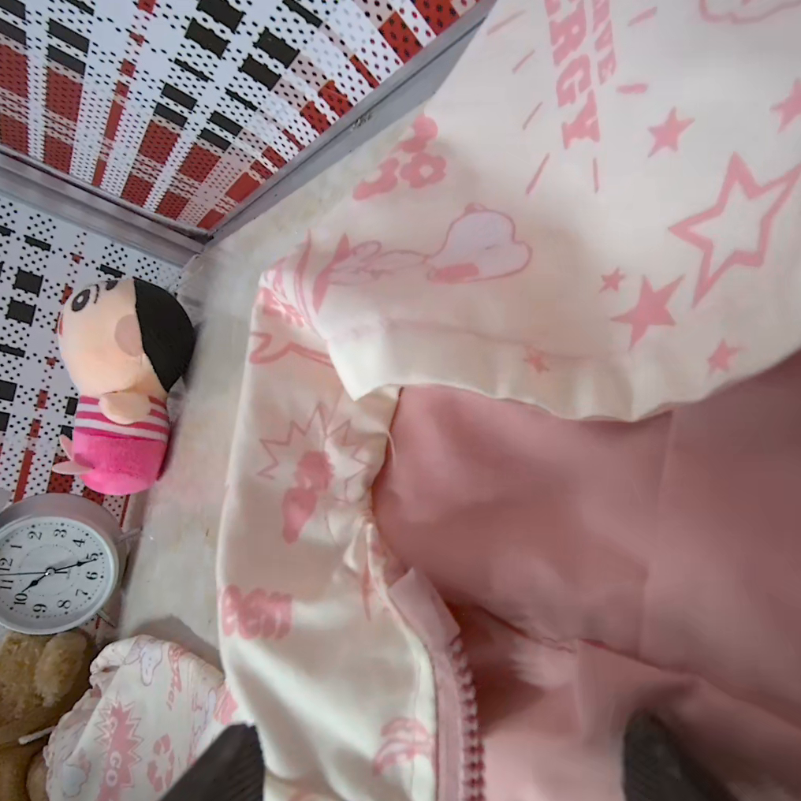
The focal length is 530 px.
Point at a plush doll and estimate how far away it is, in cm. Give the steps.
Pixel: (123, 326)
Opposite edges: (85, 484), (140, 280)
Size in the image = sqrt((140 - 85)^2 + (484 - 280)^2) = 211 px
True size: about 16.6 cm
Distance from the camera = focal length * true size / size in the image = 530 * 16.6 / 211 = 41.7 cm
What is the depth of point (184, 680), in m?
0.30
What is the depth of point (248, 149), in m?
0.42
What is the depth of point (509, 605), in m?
0.12
